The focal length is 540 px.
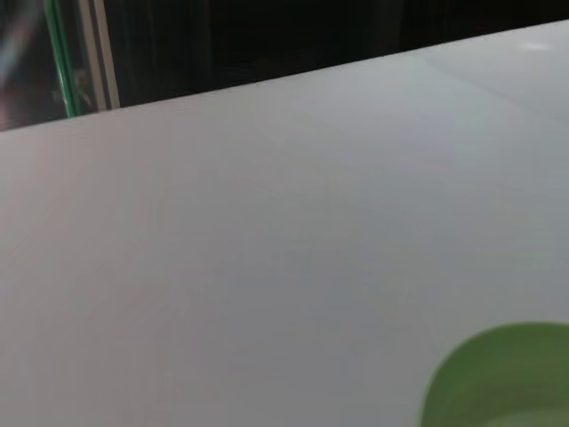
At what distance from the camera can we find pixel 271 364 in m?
0.35

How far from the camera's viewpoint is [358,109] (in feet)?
1.94

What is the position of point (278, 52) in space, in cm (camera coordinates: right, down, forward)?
(0.0, -41.0, 135.9)

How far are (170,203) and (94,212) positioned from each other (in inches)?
2.51

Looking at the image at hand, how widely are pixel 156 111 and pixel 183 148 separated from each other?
0.265 ft

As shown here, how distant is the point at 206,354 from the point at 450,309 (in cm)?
17.3

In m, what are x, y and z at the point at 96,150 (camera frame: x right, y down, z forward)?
(-0.181, -0.065, 0.541)

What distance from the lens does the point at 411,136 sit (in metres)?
0.55

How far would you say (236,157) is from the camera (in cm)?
52.8

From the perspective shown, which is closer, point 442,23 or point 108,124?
point 108,124

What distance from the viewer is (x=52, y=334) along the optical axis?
0.37m

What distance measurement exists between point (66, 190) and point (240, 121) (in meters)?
0.19

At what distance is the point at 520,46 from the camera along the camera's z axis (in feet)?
2.32

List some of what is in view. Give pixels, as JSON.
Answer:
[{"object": "green plate", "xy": [506, 378]}]

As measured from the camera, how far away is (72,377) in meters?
0.34

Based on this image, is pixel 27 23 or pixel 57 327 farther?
pixel 27 23

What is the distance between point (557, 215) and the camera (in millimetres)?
449

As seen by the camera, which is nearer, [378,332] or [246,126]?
[378,332]
